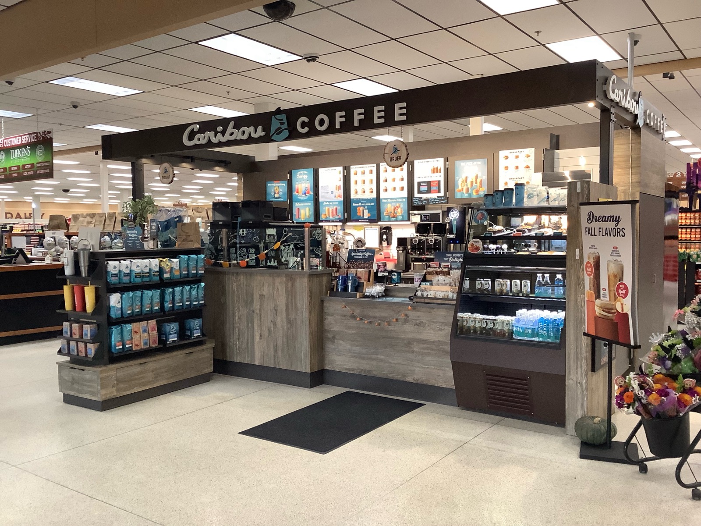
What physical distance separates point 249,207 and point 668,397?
4.65m

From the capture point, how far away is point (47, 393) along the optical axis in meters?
5.87

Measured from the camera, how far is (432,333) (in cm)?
531

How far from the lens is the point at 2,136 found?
42.3 ft

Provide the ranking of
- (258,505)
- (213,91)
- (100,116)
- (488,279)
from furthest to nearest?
1. (100,116)
2. (213,91)
3. (488,279)
4. (258,505)

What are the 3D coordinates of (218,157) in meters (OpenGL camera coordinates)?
(-2.09, 1.68, -9.23)

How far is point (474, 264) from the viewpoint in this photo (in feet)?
16.5

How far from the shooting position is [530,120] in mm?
11227

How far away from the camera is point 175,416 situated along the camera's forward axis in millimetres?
5055

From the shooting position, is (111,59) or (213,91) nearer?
(111,59)

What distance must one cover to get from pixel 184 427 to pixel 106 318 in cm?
132

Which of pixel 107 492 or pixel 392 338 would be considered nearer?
pixel 107 492

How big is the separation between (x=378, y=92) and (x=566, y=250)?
226 inches

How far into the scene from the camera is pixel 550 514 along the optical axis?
3.18 metres

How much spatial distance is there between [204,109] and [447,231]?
5234mm

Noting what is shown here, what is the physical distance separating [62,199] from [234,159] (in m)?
25.0

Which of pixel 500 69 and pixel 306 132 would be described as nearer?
pixel 306 132

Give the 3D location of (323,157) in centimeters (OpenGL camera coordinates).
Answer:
(-46, 180, -997)

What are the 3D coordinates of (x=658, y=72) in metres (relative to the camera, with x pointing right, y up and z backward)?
(4.09, 2.53, -7.73)

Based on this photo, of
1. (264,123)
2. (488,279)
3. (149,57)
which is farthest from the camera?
(149,57)

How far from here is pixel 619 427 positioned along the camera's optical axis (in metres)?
4.69

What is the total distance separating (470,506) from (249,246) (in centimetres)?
409

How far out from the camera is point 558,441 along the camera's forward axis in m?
4.34
